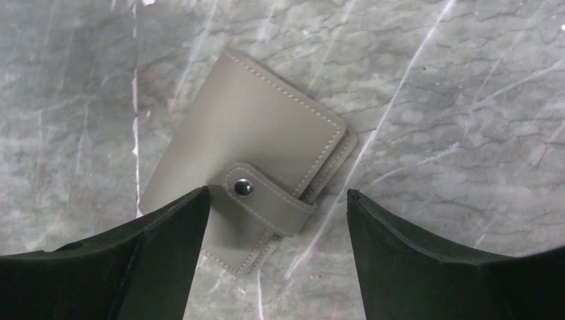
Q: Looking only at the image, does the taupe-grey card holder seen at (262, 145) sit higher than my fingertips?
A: Yes.
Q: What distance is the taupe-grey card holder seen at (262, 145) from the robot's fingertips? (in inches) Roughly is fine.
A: 1 inch, roughly.
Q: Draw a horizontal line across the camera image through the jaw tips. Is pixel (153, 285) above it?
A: No.
